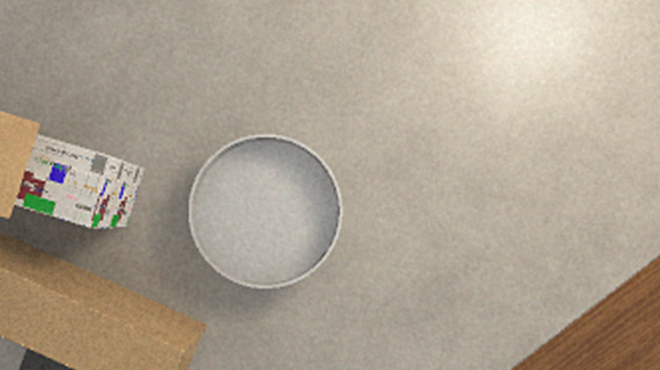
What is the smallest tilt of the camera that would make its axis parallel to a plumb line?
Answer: 4°
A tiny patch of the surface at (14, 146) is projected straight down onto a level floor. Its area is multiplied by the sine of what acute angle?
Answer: 63°
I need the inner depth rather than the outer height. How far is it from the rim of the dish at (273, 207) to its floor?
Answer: 2.8 cm
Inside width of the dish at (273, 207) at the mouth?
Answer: 12.2 cm
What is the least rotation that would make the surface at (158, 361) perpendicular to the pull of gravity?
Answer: 0°
